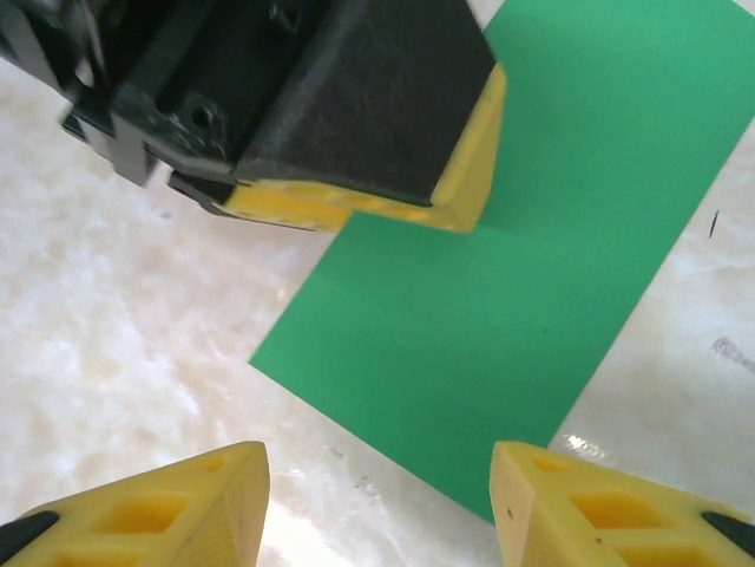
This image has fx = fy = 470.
**Estimate how much forward motion is left before the fingertips draw even with the green sheet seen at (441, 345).
(A) 3.5 cm
(B) 2.4 cm
(C) 5.1 cm
(D) 7.4 cm**
(D)

**Left/right offset of the green sheet with respect to the end effector?
(A) 2.3 cm left
(B) 2.3 cm right**
(B)

